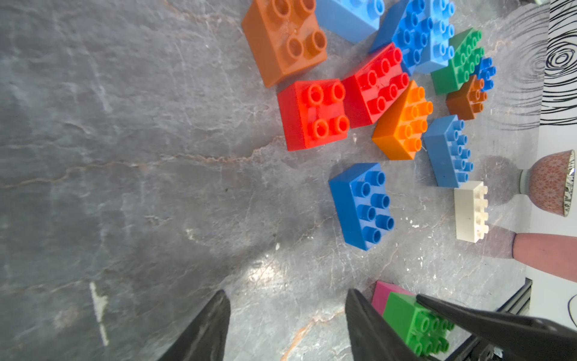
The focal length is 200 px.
In this shot, the vertical image direction of the blue brick located at (361, 198) with respect to the green brick located at (449, 78) is down.
the depth move for the green brick located at (449, 78) to reach the orange brick located at (285, 36), relative to the camera, is closer
The position of the orange brick located at (285, 36), relative to the blue brick located at (361, 198) in the camera's left/right, up/down and forward/back directions, is 0.049 m left, 0.074 m up and 0.037 m back.
In this picture, the green brick located at (449, 78) is positioned, with respect to the blue brick located at (361, 198), to the right.
